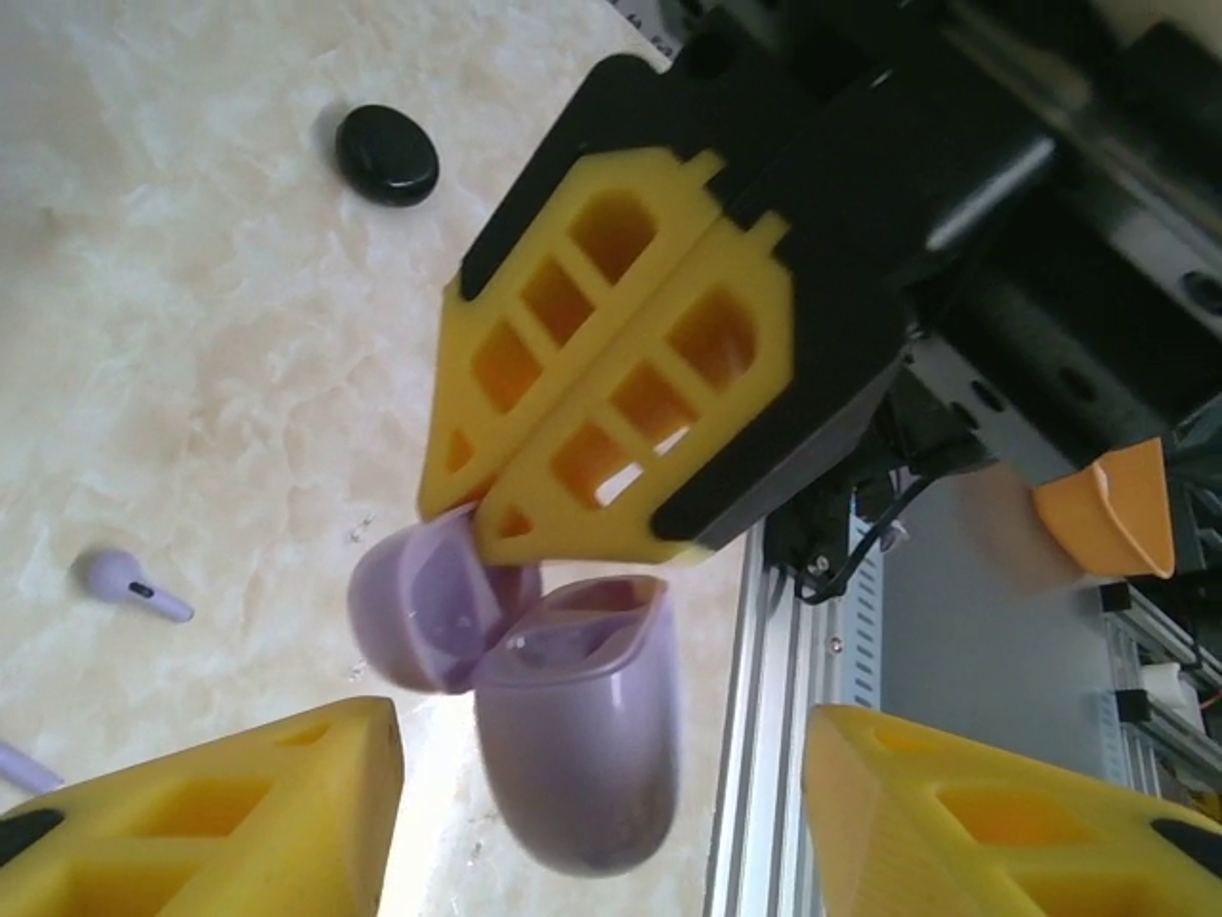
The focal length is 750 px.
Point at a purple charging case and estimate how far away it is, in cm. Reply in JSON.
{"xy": [569, 669], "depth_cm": 8.3}
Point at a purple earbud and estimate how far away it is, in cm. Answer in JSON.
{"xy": [117, 577], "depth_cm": 23.3}
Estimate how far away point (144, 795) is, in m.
0.066
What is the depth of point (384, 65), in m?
0.382
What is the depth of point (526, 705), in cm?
8.0
